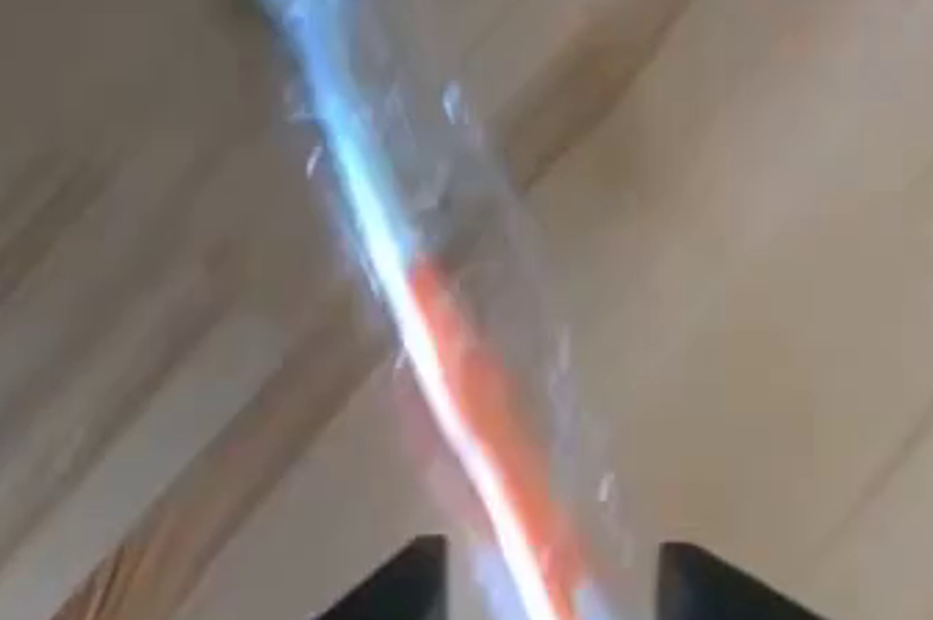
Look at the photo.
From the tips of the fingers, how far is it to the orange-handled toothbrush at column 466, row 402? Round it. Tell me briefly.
3 cm, roughly.
